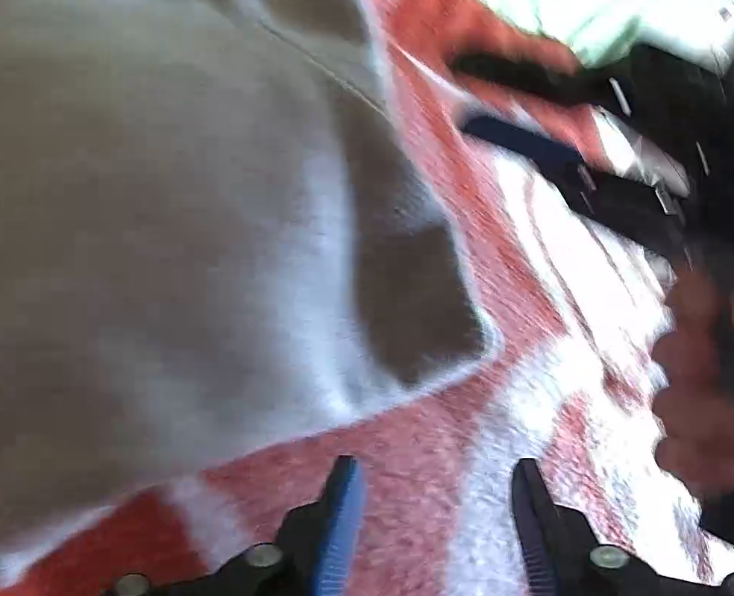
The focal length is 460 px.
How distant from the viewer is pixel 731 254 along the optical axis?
0.426 ft

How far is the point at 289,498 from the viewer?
0.525ft

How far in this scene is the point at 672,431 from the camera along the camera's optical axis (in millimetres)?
144

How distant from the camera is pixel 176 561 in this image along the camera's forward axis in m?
0.126

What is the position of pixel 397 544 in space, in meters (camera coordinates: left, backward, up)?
(-0.010, -0.175, -0.104)

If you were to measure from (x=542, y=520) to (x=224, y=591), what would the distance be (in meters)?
0.067

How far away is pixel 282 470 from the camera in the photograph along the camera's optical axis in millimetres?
165

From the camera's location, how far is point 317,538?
85 mm

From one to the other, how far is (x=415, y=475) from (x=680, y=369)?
0.124 metres

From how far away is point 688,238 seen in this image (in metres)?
0.143

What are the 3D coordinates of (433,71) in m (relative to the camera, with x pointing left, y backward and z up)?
(-0.050, -0.356, 0.194)

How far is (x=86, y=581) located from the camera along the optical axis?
0.348 feet

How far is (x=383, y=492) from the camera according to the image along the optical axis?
7.18 inches

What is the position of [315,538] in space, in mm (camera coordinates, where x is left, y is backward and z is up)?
(12, -85, -49)
